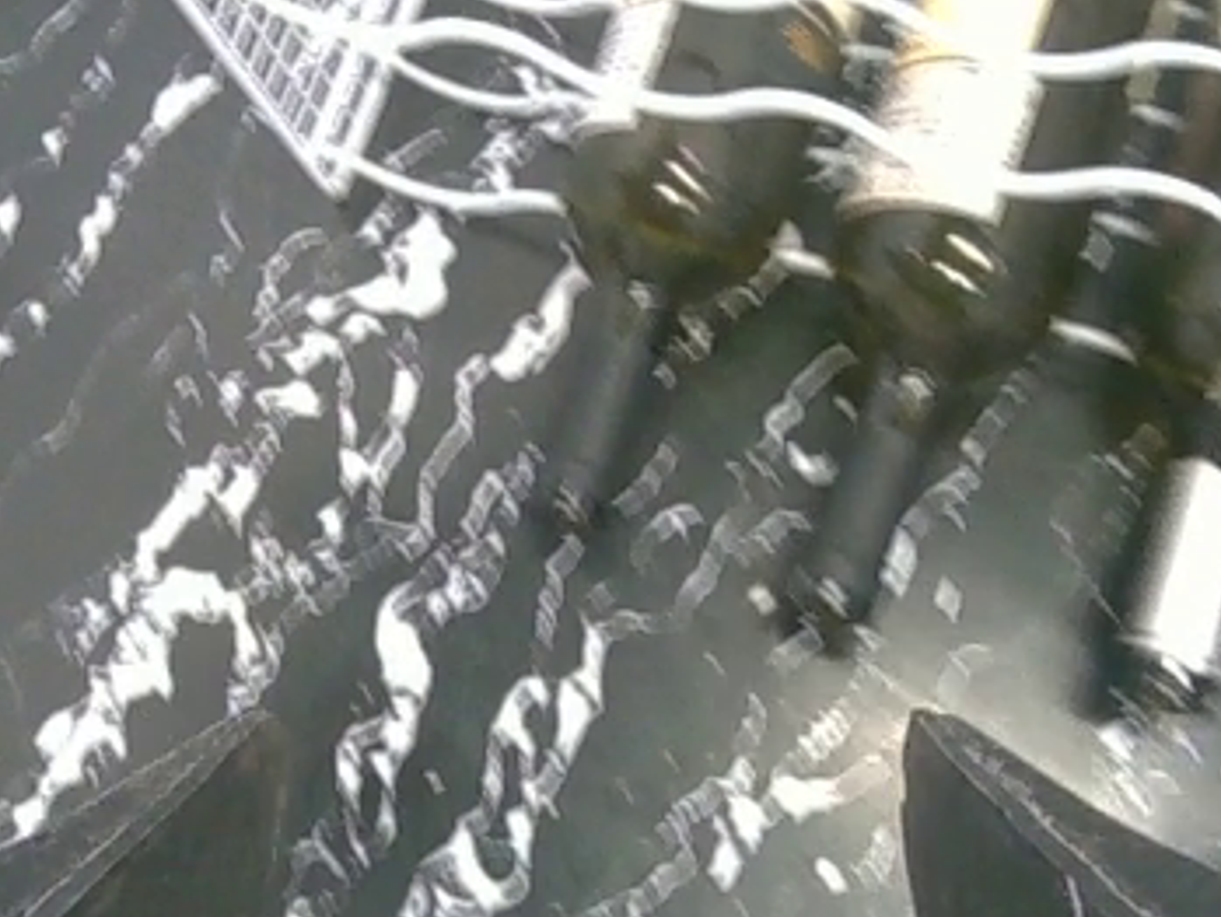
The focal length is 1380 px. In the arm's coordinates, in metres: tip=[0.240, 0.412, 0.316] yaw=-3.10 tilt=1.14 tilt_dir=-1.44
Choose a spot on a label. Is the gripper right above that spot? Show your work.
Label: at (963, 96)
Going straight down, the gripper lands at: (761, 876)
Offset right in the image ~ 0.068 m
Offset up in the image ~ 0.212 m
Image right, in the arm's axes = (cos(yaw), sin(yaw)) = (cos(-3.10), sin(-3.10)) = (-0.999, -0.042)
Image up, in the arm's axes = (-sin(yaw), cos(yaw)) = (0.042, -0.999)
Move = offset right * image right + offset up * image up = 0.068 * (-0.999, -0.042) + 0.212 * (0.042, -0.999) = (-0.059, -0.215) m
New position = tip + move = (0.240, 0.412) + (-0.059, -0.215) = (0.181, 0.197) m
Distance to move = sqrt((-0.059)**2 + (-0.215)**2) = 0.223 m
Lined up (within 0.02 m)? 0.223 >= 0.02, so no
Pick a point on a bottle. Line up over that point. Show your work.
Bottle: at (676, 204)
Going straight down, the gripper lands at: (761, 876)
Offset right in the image ~ -0.017 m
Offset up in the image ~ 0.197 m
Image right, in the arm's axes = (cos(yaw), sin(yaw)) = (cos(-3.10), sin(-3.10)) = (-0.999, -0.042)
Image up, in the arm's axes = (-sin(yaw), cos(yaw)) = (0.042, -0.999)
Move = offset right * image right + offset up * image up = -0.017 * (-0.999, -0.042) + 0.197 * (0.042, -0.999) = (0.025, -0.196) m
New position = tip + move = (0.240, 0.412) + (0.025, -0.196) = (0.265, 0.216) m
Distance to move = sqrt(0.025**2 + (-0.196)**2) = 0.198 m
Lined up before moving (within 0.02 m)? 0.198 >= 0.02, so no
